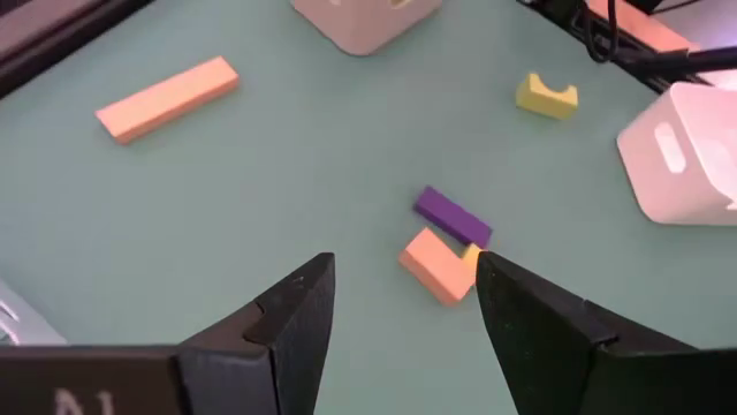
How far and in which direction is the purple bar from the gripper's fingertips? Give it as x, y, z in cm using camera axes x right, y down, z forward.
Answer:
(6.6, -1.4, 23.9)
